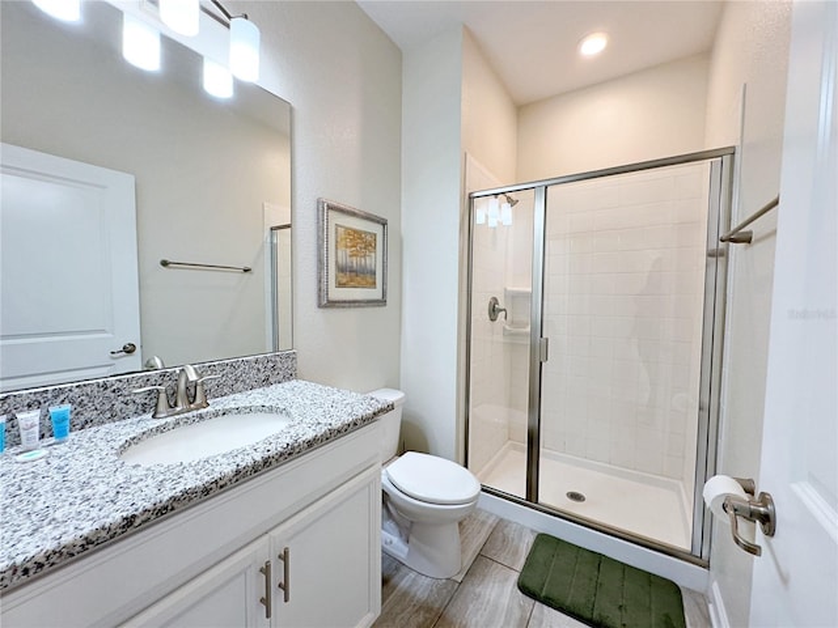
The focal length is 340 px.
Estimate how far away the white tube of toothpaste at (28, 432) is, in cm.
80.4
